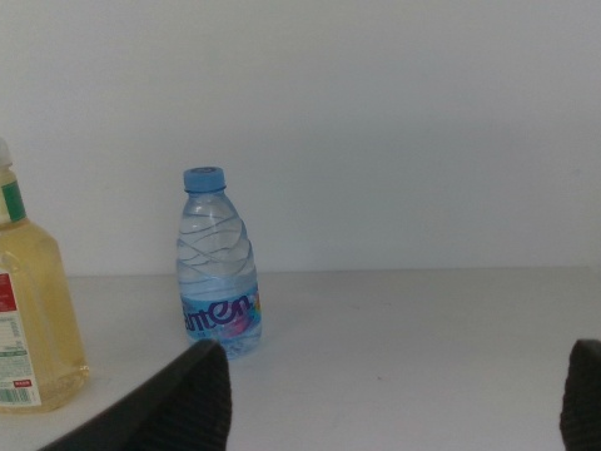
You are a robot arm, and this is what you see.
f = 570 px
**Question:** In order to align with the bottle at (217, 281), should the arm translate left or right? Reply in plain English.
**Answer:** The bottle at (217, 281) is positioned to the gripper's left.

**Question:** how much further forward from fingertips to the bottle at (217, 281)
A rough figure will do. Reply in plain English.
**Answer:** Along the tool axis, the bottle at (217, 281) sits beyond the tool tip by 32 centimetres.

